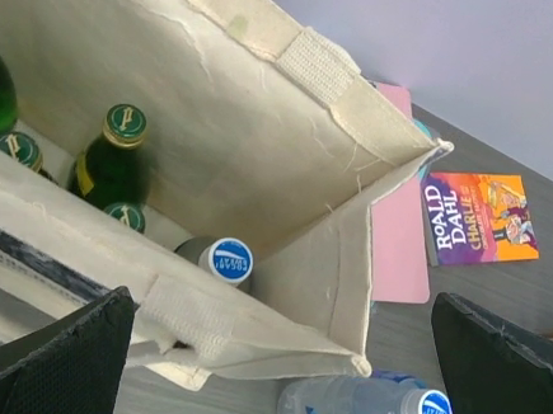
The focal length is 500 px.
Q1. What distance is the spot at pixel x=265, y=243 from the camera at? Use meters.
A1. Roughly 0.455 m from the viewpoint.

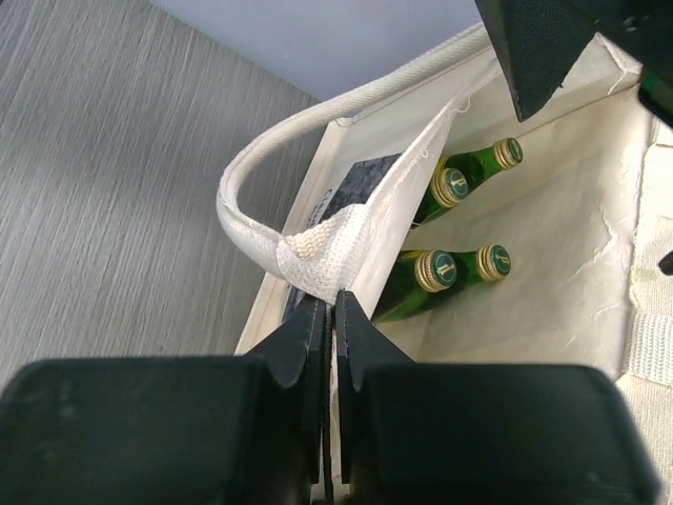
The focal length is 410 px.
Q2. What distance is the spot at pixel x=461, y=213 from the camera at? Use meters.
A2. Roughly 0.447 m from the viewpoint.

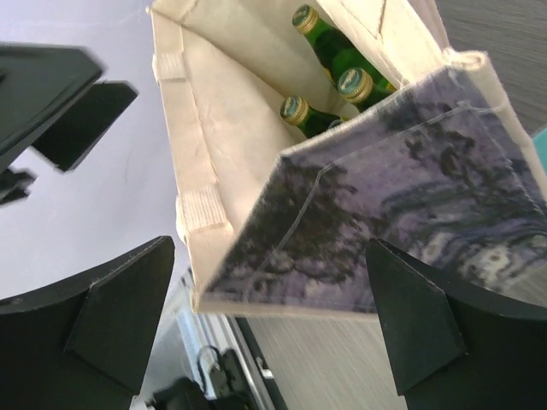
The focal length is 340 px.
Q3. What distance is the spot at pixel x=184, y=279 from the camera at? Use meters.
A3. Roughly 0.721 m from the viewpoint.

